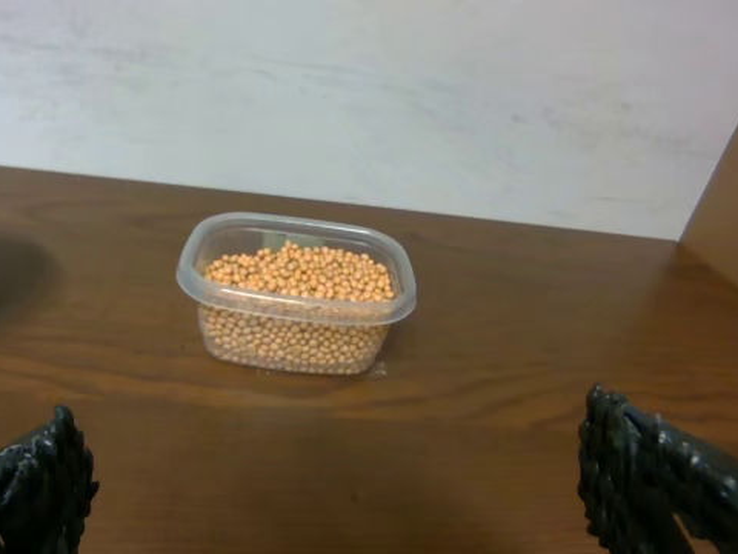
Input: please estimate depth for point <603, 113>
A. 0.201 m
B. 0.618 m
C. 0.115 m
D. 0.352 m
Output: B
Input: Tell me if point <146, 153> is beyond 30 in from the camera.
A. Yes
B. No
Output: B
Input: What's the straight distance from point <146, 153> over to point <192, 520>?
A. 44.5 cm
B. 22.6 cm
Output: A
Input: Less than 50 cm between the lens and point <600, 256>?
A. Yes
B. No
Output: B
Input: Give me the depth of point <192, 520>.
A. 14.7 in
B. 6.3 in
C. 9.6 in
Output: C
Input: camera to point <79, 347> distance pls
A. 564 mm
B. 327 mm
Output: B
